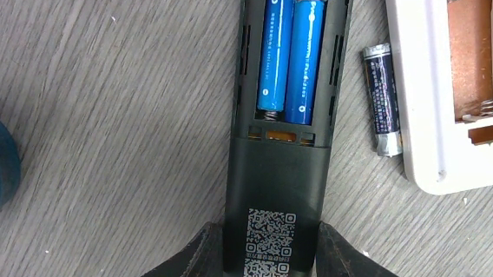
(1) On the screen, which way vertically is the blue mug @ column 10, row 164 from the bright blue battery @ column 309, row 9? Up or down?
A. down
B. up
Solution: A. down
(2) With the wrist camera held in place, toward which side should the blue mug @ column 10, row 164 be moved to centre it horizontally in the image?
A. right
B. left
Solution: A. right
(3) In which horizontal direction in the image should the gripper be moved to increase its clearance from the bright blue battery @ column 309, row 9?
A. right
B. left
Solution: B. left
